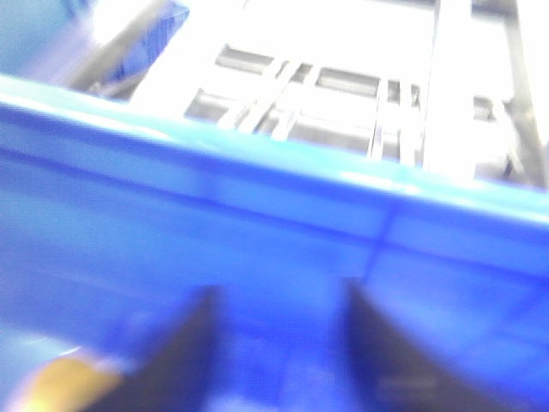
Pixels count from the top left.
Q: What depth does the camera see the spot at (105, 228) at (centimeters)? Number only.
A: 22.4
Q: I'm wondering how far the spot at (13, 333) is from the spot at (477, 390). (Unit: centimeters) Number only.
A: 28.4
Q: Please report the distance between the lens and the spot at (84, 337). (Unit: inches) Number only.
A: 10.5
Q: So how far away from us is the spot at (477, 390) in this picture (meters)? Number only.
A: 0.065
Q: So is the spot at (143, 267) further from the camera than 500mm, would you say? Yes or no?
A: No
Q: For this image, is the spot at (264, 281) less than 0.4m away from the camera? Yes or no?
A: Yes
